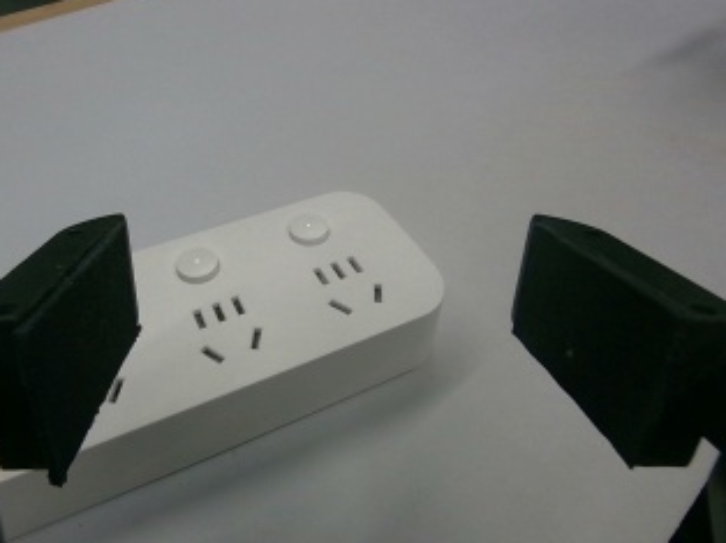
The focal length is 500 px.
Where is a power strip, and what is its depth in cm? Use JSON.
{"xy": [290, 299], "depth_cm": 16.1}
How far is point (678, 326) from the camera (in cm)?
6.7
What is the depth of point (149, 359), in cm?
14.6
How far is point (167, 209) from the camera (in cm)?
24.4
